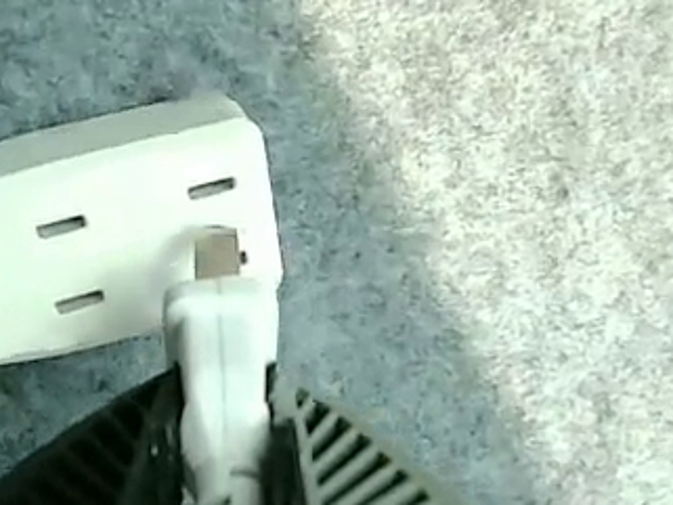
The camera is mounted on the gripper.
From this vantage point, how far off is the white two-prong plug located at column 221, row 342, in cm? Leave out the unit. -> 12.0
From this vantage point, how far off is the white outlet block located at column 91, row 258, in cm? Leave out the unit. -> 13.4
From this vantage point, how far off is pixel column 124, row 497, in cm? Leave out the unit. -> 10.3
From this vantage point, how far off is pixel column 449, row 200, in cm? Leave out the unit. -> 17.2
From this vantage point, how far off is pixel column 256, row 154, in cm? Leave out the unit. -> 13.6
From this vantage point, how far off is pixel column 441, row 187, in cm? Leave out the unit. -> 17.0
